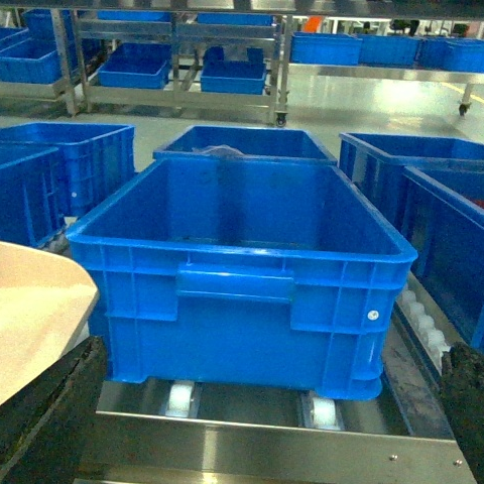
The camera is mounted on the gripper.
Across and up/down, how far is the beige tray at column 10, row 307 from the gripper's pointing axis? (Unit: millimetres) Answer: 180mm to the left, 122mm down
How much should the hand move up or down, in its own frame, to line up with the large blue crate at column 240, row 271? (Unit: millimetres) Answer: 122mm down
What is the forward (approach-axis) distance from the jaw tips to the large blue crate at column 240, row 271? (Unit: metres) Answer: 0.217m
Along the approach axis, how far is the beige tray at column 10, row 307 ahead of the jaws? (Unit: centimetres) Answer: 16.5cm
